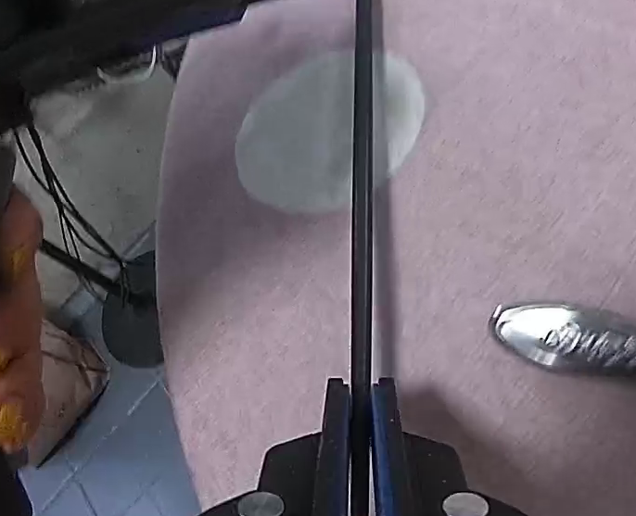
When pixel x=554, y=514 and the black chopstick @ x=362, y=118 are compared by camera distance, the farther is the black chopstick @ x=362, y=118.
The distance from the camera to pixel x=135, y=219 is 1176 millimeters.
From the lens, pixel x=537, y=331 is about 129 millimeters away.
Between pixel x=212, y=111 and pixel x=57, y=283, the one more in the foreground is pixel x=212, y=111.
